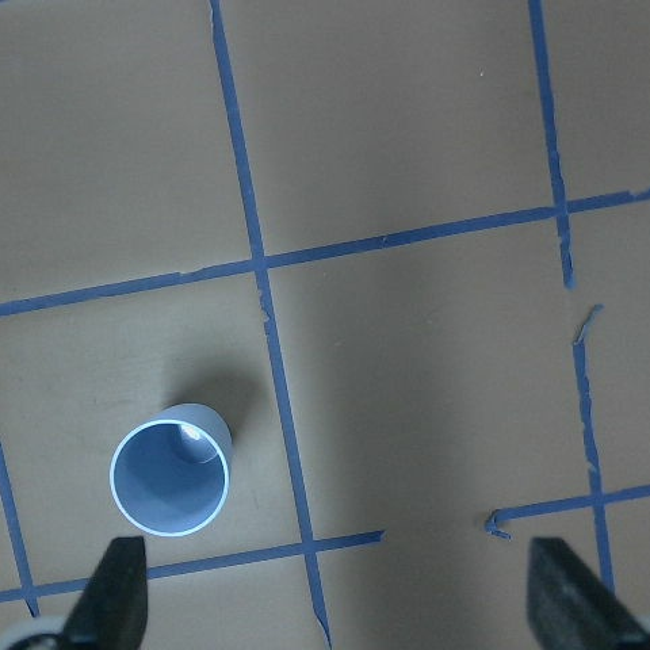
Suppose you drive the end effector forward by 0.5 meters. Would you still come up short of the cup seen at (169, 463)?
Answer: no
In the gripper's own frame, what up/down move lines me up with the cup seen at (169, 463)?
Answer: down by 90 millimeters
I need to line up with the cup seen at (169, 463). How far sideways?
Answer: left by 107 millimeters
